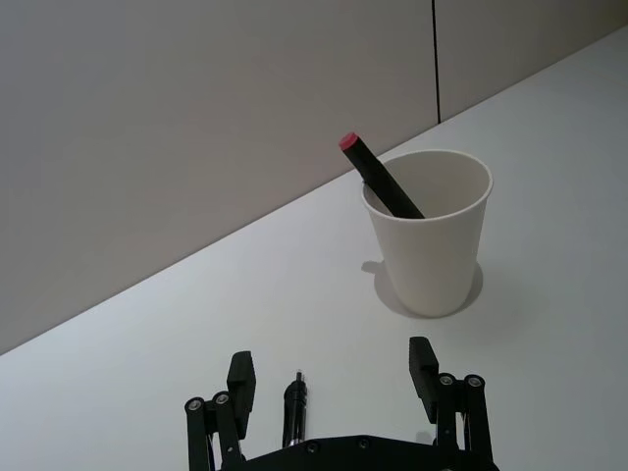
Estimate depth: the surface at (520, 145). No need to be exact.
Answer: 49 cm
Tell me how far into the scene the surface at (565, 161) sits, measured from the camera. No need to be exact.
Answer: 44 cm
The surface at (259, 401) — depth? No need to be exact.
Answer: 29 cm
